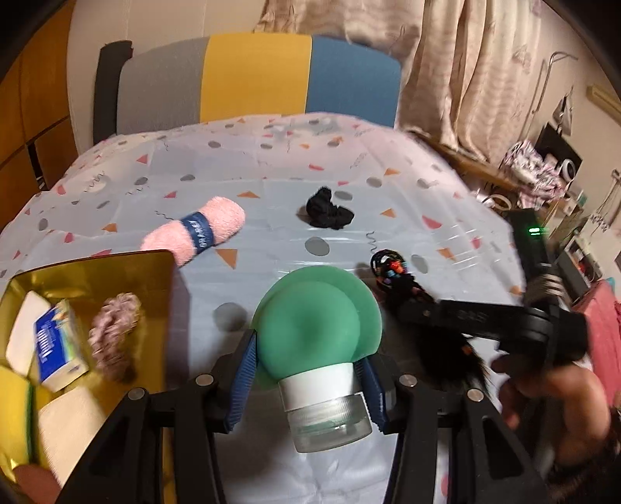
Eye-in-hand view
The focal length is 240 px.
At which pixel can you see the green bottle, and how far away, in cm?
(316, 337), 9.4 cm
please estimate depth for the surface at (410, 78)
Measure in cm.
About 75.7 cm.
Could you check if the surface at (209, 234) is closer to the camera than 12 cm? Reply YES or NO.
NO.
